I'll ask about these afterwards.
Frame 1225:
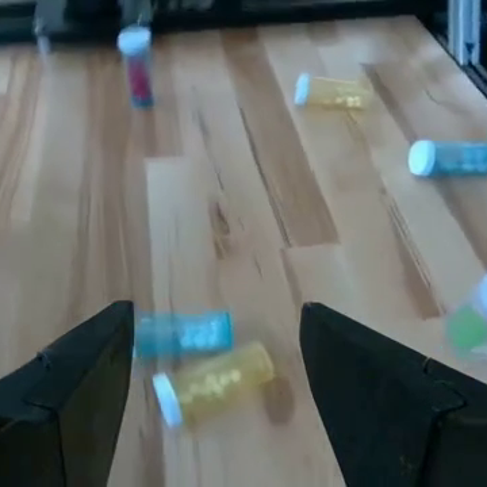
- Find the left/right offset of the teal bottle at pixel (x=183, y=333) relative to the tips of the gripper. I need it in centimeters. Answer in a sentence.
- I'd say 1.2 cm left.
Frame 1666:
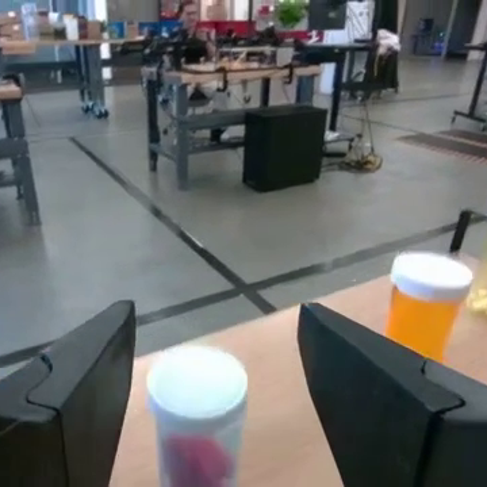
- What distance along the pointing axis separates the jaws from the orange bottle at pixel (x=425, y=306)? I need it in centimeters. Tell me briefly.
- 4.3 cm or so.
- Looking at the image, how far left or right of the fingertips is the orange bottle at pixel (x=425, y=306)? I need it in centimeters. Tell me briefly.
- 7.5 cm right, more or less.
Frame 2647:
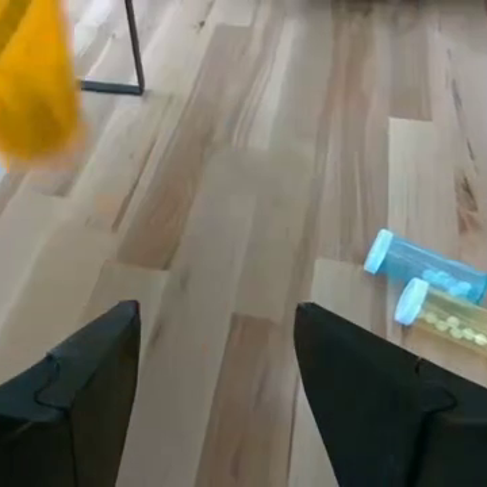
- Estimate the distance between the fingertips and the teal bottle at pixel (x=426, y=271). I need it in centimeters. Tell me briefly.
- approx 18.7 cm
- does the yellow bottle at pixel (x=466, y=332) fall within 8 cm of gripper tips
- no
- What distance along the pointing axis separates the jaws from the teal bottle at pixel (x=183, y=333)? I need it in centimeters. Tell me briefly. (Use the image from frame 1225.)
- Roughly 12.0 cm ahead of the tips.
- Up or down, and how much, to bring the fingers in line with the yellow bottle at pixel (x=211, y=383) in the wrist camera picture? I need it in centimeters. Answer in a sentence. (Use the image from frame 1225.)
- Offset is 9.9 cm down.
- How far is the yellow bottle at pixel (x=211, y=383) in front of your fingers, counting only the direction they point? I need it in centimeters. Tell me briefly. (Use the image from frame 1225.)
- Roughly 10.6 cm ahead of the tips.
